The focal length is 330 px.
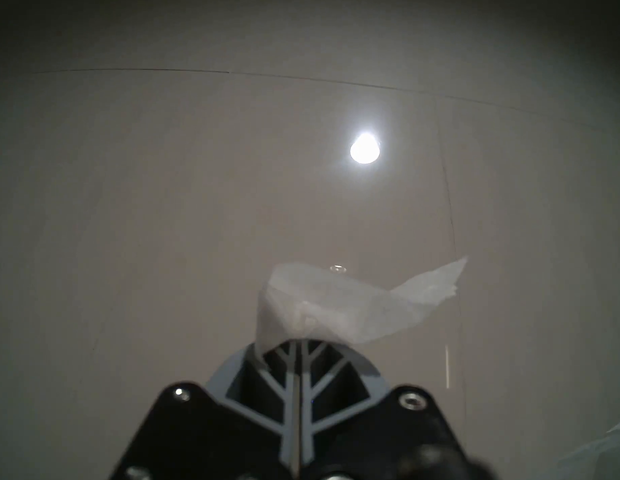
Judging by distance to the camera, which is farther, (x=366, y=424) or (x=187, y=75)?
(x=187, y=75)

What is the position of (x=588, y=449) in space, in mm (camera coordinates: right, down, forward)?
(225, 167, 211)

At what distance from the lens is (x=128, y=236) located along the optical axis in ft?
1.00

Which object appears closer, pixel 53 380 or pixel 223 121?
pixel 53 380

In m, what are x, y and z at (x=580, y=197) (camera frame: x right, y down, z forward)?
(0.319, -0.050, 0.353)

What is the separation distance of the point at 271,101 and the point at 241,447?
0.43 m

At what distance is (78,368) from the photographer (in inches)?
9.30

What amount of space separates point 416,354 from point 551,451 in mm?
131

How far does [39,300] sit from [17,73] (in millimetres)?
491

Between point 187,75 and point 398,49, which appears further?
point 398,49

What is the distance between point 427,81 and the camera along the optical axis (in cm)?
46.2

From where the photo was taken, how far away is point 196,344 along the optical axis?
9.97 inches

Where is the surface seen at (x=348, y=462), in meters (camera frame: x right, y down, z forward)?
(0.007, 0.042, 0.058)

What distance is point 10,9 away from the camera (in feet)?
2.06

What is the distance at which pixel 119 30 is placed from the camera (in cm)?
52.5

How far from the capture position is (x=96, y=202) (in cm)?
32.5

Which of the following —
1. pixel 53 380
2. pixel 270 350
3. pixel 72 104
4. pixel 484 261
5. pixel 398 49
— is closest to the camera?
pixel 270 350

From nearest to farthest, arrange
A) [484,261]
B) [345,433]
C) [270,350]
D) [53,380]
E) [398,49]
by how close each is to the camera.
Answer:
[345,433] < [270,350] < [53,380] < [484,261] < [398,49]

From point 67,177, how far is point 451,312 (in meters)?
0.43

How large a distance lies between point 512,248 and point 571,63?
51.6 cm

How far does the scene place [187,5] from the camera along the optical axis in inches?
23.04

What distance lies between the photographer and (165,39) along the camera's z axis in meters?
0.51

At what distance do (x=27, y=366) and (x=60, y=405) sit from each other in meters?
0.05
